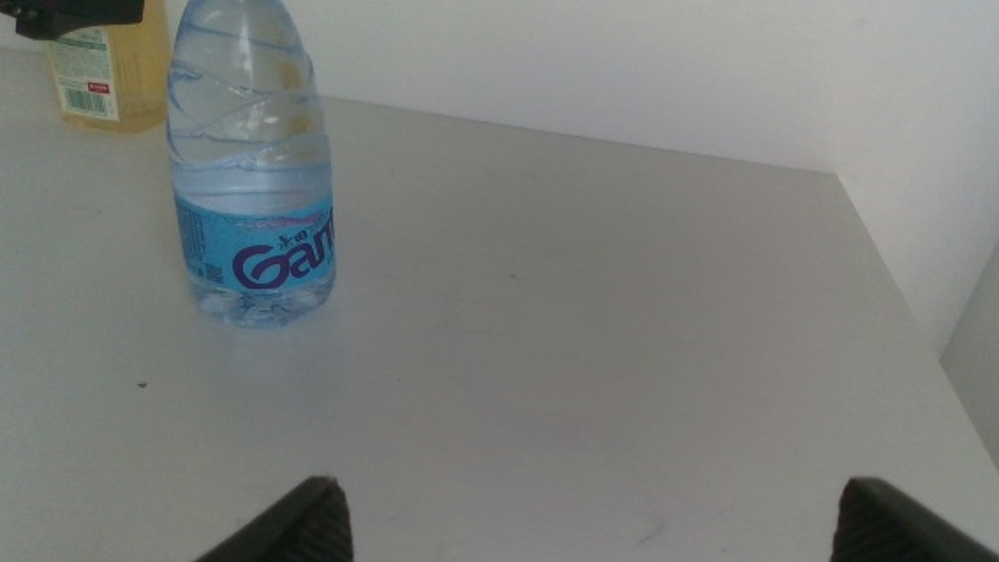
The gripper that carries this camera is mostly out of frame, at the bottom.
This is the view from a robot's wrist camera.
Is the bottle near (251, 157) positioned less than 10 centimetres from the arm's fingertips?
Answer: No.
